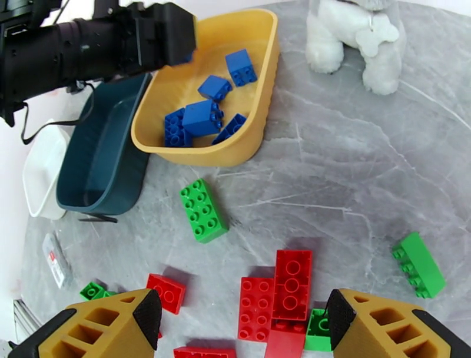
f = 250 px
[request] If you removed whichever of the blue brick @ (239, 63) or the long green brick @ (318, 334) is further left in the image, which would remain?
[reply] The long green brick
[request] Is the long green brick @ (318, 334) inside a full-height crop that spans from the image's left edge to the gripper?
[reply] No
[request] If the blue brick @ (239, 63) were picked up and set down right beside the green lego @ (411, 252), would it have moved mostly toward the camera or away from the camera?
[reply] Toward the camera
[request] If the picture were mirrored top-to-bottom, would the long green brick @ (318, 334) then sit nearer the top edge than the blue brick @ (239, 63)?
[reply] Yes
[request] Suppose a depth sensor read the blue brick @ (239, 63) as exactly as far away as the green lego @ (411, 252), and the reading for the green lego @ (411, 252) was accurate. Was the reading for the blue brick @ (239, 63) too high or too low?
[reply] Too low
